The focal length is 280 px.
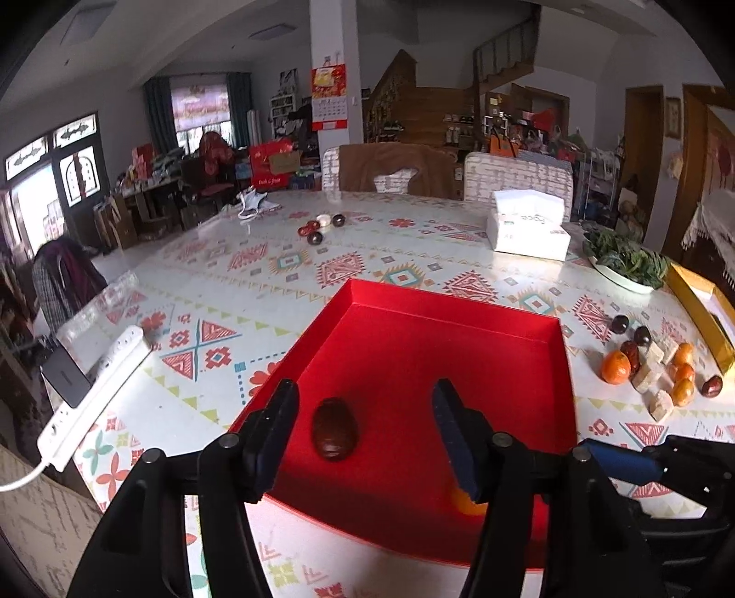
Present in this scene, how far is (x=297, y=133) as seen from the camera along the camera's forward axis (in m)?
2.410

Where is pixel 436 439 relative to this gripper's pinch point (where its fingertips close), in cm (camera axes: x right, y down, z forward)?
(5.3, 6.3, 6.2)

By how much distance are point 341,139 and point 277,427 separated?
8.981ft

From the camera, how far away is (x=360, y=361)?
0.259m

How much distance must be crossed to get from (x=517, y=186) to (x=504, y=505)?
3.277 feet

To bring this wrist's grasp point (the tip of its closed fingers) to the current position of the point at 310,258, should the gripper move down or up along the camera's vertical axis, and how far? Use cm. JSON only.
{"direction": "up", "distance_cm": 11.6}

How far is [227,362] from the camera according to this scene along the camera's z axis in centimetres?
26.7

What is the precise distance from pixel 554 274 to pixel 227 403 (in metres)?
0.475

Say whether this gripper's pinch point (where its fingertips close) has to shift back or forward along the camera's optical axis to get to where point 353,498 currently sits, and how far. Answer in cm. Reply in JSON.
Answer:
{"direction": "forward", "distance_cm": 2.8}

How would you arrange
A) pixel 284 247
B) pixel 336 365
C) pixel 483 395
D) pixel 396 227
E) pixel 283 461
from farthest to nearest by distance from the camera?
pixel 396 227 > pixel 284 247 > pixel 336 365 > pixel 483 395 > pixel 283 461

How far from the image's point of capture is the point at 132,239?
2.850 meters

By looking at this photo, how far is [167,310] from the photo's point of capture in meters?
0.347

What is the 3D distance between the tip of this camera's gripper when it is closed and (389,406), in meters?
0.100

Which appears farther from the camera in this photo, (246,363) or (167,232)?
(167,232)

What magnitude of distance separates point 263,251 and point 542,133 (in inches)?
126.66

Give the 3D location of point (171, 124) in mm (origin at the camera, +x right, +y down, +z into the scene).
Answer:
(-3644, -3460, 3458)

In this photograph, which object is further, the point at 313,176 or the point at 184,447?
the point at 313,176

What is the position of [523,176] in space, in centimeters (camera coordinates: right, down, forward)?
(53.2, -45.1, 77.4)

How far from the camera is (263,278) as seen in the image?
397 mm

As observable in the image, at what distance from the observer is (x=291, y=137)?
8.059ft

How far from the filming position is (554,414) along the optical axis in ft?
0.624

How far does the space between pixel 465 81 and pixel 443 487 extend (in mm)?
5015

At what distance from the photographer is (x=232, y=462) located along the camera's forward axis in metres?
0.069

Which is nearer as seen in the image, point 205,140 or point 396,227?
point 396,227

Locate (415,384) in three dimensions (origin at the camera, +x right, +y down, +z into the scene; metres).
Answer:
(0.043, 0.064, 0.236)

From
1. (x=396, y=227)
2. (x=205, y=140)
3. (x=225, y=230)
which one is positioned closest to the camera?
(x=396, y=227)

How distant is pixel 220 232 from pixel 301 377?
1.662 ft
